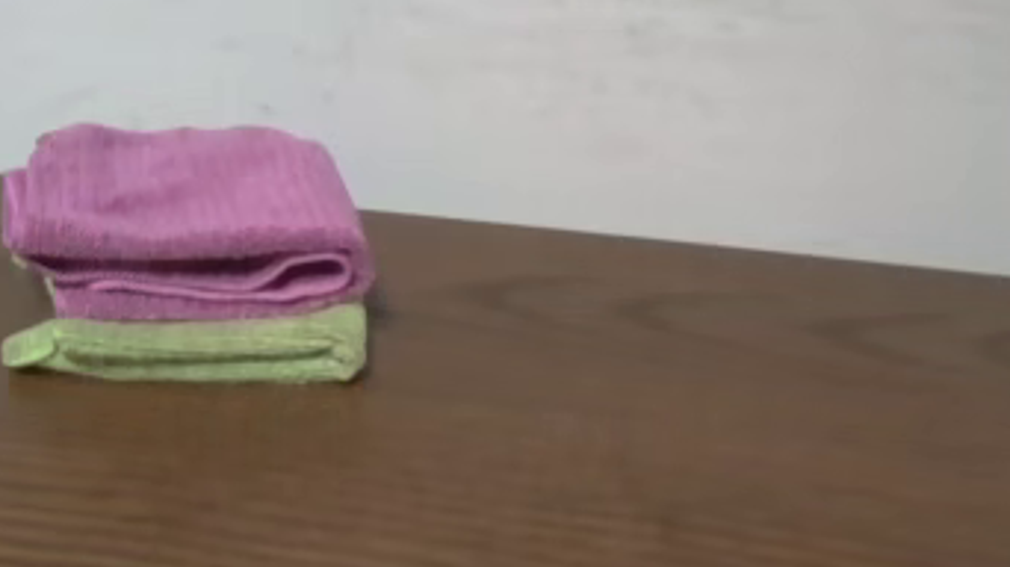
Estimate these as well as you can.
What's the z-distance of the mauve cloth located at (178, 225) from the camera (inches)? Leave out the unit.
16.5
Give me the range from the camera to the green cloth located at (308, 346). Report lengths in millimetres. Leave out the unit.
433
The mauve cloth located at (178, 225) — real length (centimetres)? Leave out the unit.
14.8
